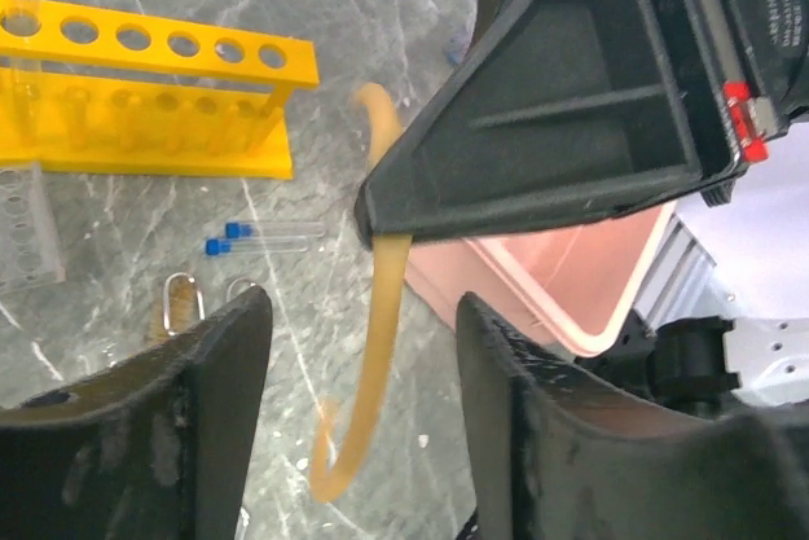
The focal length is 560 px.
For alignment with the pale pink bin at [557, 277], is a left correction of the hand required? Answer yes or no. No.
For alignment with the yellow rack at [91, 124], is a left correction of the hand required? Answer yes or no. Yes.
How far ahead along the tool axis is the yellow rack at [91, 124] from the TCP? Approx. 23.9 centimeters.
Along the approach vector, what's the offset from the TCP to the pale pink bin at [557, 277]? Approx. 22.4 centimeters.
the depth at the tan hose at [385, 251]? Approx. 12.4 centimeters.
